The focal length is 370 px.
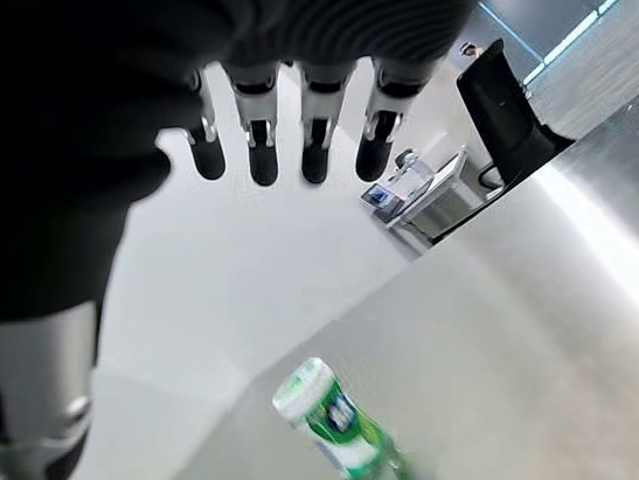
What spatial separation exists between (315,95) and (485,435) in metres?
0.28

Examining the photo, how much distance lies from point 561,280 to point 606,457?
178mm

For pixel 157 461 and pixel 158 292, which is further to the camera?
pixel 158 292

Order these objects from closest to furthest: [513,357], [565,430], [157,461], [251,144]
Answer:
[251,144], [565,430], [513,357], [157,461]

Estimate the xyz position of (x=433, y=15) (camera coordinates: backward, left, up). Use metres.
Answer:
(-0.075, -0.022, 0.044)

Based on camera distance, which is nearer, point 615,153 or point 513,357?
point 513,357

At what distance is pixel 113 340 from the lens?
652 millimetres

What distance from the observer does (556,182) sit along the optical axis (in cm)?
50.0

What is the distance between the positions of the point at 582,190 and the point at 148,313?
0.71 metres

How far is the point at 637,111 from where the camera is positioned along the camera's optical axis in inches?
18.83

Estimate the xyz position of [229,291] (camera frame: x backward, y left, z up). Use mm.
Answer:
(-788, 197, -112)

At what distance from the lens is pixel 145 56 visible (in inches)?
1.90

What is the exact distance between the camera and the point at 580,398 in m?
0.28

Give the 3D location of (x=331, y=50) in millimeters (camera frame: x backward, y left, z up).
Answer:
(-81, -2, 41)

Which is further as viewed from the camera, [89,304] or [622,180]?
[622,180]

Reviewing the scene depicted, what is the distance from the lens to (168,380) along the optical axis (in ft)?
2.19

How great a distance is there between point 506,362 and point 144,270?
645mm

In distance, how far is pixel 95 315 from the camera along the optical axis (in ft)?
0.20

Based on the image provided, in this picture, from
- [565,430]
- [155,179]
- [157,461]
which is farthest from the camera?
[157,461]

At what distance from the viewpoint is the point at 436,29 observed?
0.258 feet

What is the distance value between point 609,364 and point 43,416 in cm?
35.4

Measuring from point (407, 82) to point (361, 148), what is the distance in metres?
0.05

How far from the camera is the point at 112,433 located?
601mm
